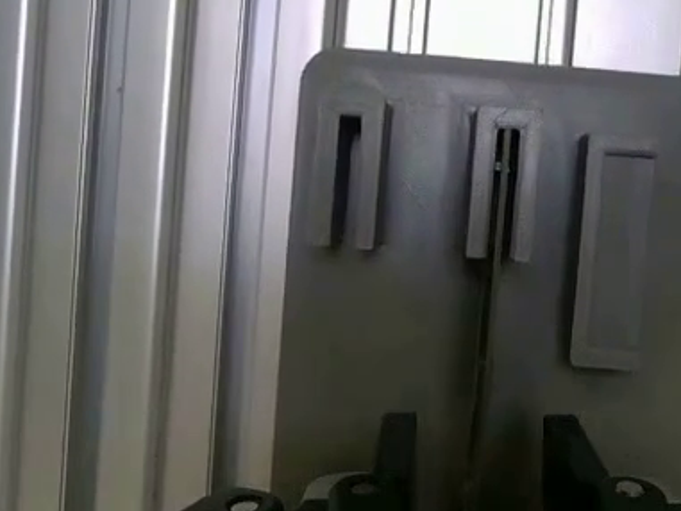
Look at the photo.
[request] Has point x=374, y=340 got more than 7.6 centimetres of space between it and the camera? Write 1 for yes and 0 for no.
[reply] 1
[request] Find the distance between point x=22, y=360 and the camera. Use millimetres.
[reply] Approx. 202 millimetres
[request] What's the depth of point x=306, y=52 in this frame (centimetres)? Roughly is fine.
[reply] Approx. 19 centimetres
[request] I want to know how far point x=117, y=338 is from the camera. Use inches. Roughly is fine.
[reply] Approx. 8 inches
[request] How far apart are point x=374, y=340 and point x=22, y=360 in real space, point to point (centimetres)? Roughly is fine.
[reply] Approx. 10 centimetres
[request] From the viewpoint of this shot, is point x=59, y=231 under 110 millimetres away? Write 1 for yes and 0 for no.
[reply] 0
